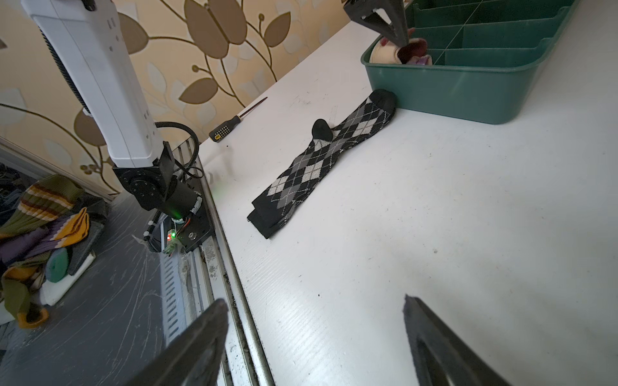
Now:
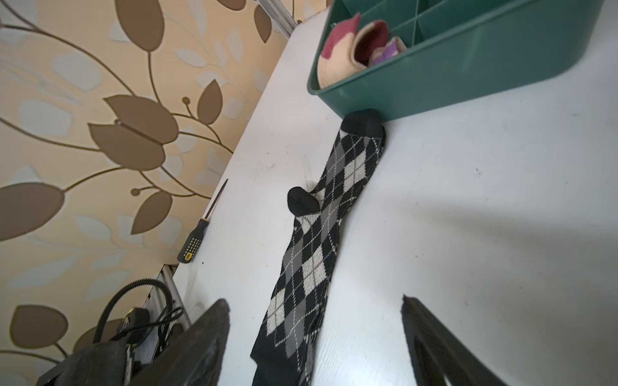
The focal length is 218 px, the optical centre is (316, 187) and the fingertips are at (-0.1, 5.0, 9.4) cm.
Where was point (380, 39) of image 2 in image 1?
[419, 51]
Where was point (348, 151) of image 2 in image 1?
[366, 114]
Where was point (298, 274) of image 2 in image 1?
[301, 170]
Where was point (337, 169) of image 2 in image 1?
[354, 122]
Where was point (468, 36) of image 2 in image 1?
[457, 74]
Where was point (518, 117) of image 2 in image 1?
[465, 138]
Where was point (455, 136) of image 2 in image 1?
[430, 133]
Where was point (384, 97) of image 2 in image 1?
[403, 89]
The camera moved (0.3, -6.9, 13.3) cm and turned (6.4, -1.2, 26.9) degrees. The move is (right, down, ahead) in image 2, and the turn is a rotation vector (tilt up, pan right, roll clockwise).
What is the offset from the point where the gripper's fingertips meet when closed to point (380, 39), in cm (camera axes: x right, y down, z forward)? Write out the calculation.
Same point in image 1: (419, 51)
Lens distortion: small, but non-square pixels can throw off triangulation
Depth ≈ 22.5 cm
Right of the camera ≈ 6.6 cm
Down from the camera ≈ -14.4 cm
From the fingertips = (right, down, depth) - fingertips = (6.6, -14.4, 22.5) - (-0.1, 5.0, 9.4) = (6.7, -19.4, 13.1) cm
Between the fingers? no
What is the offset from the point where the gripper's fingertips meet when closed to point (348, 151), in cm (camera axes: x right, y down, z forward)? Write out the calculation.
Same point in image 1: (366, 114)
Lens distortion: small, but non-square pixels can throw off triangulation
Depth ≈ 27.8 cm
Right of the camera ≈ 4.0 cm
Down from the camera ≈ -4.3 cm
From the fingertips = (right, down, depth) - fingertips = (4.0, -4.3, 27.8) - (-0.1, 5.0, 9.4) = (4.1, -9.3, 18.4) cm
Between the fingers? no
